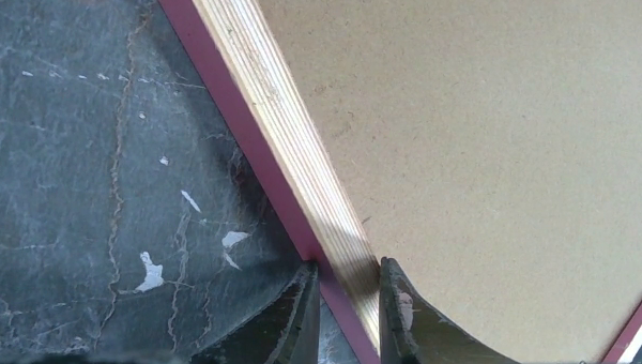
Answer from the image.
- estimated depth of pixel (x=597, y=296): 25.6 centimetres
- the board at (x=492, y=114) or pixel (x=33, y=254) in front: pixel (x=33, y=254)
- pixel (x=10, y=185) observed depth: 10.9 centimetres
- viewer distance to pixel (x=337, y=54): 14.8 centimetres
